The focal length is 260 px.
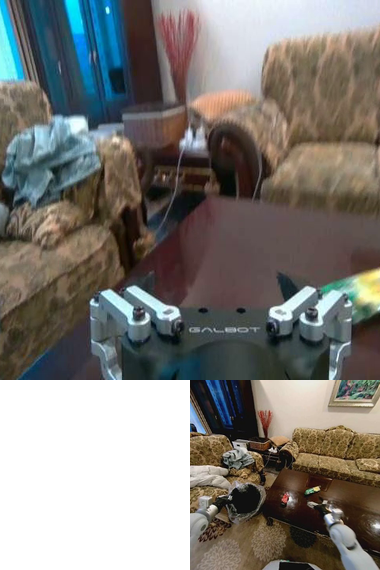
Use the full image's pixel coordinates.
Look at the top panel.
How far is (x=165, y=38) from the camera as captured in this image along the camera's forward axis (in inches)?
88.98

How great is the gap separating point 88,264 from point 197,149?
90.7 cm

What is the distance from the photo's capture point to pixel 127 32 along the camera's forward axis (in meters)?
2.283

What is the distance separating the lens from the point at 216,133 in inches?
57.19

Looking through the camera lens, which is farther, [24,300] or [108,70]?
[108,70]

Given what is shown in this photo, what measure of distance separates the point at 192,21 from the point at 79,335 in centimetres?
217.6

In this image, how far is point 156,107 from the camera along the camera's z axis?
1.929 m

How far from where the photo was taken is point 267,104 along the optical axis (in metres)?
1.737

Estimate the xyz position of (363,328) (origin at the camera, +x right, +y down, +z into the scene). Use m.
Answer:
(0.319, 0.191, 0.449)

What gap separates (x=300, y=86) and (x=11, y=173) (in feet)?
5.546

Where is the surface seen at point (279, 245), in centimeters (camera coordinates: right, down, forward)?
(25.2, 11.6, 70.9)

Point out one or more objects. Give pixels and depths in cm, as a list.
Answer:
- green wrapper (366, 292): 46.3 cm
- table (264, 238): 75.2 cm

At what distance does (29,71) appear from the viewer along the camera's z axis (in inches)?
120.71

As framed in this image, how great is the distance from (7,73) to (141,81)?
1680mm

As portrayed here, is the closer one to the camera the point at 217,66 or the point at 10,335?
the point at 10,335

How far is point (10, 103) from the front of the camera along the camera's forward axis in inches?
53.73

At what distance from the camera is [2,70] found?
115.48 inches

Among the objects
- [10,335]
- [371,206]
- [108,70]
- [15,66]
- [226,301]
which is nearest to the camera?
[226,301]
